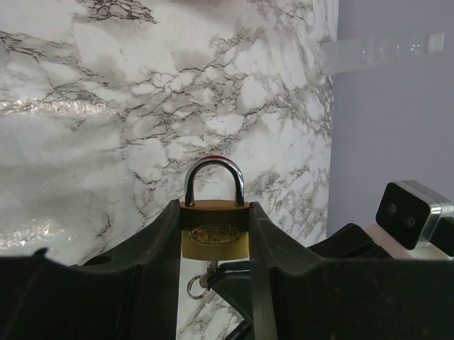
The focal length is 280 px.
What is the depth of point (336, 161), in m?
0.734
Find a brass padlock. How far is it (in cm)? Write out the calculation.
Location: (215, 235)
Edge pixels: (214, 156), (214, 260)
Apparent size = 260 − 156 = 104 px
Actual size ≈ 5.6 cm
Distance from the camera = focal length × actual size ÷ apparent size = 280 × 5.6 ÷ 104 = 15.1 cm
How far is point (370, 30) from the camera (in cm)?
66.3
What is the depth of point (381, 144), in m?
0.671
